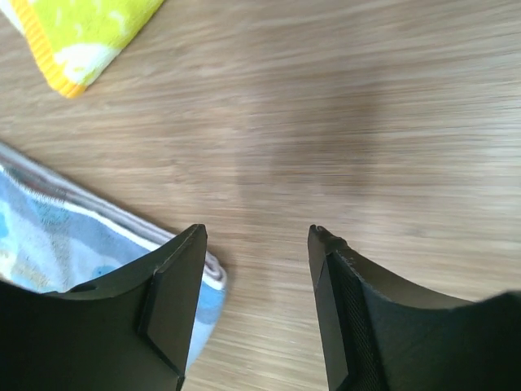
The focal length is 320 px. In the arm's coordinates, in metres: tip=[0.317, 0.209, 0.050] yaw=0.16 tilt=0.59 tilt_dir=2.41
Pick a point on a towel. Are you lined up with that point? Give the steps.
Towel: at (75, 37)
Where the gripper would land: (282, 201)
Gap right in the picture ≈ -0.115 m
Gap up in the picture ≈ 0.084 m
Picture right, in the arm's axes = (cos(yaw), sin(yaw)) = (cos(0.16), sin(0.16)) = (0.987, 0.159)
Picture up, in the arm's axes = (-sin(yaw), cos(yaw)) = (-0.159, 0.987)
Move = gap right × picture right + gap up × picture up = -0.115 × (0.987, 0.159) + 0.084 × (-0.159, 0.987) = (-0.127, 0.065) m
Target = tip + move = (0.317, 0.209) + (-0.127, 0.065) = (0.190, 0.274) m
Length of the move = √((-0.127)² + 0.065²) = 0.143 m
Lined up (within 0.02 m)? 0.143 ≥ 0.02, so no
